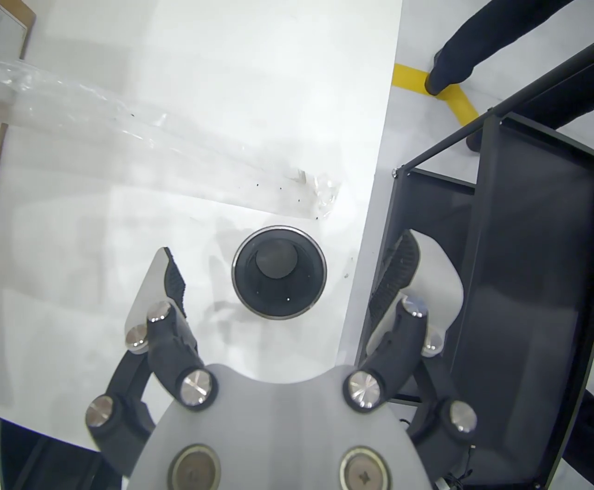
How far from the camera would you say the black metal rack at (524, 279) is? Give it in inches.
16.3 inches
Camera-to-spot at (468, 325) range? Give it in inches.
15.7 inches
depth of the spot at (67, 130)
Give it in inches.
6.9 inches
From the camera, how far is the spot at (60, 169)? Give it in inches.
6.9 inches
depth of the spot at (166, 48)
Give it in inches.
7.0 inches
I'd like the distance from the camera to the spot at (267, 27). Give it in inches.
7.1 inches
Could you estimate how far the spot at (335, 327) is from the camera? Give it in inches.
7.5 inches
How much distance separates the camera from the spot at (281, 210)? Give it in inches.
7.3 inches
